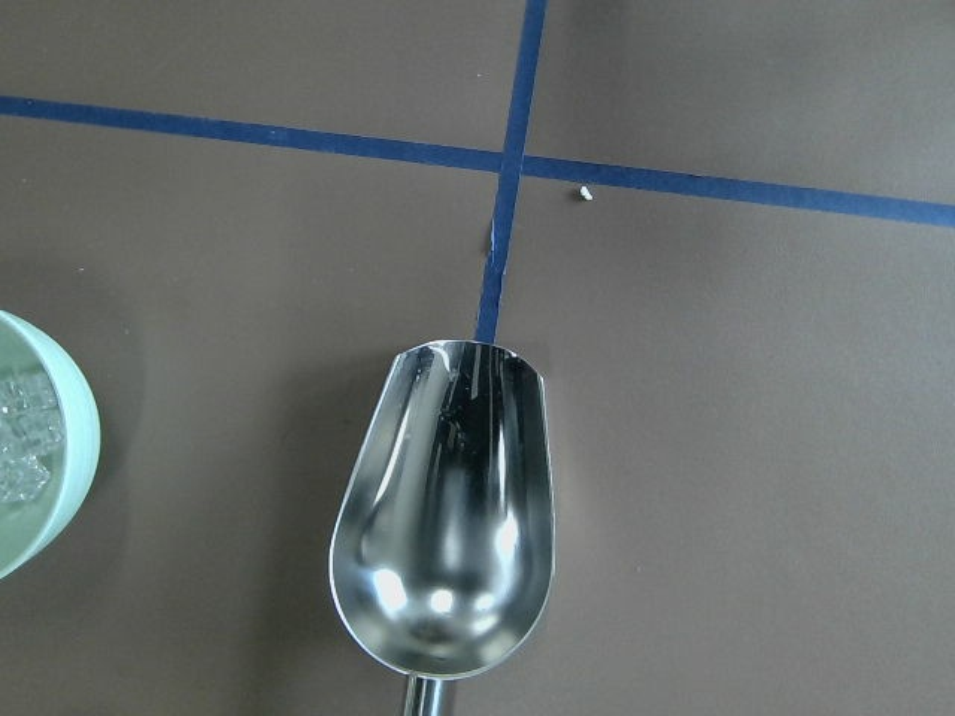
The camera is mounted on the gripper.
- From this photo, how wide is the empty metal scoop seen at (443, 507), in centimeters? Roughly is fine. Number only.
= 9
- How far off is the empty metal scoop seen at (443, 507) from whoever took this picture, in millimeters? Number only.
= 313
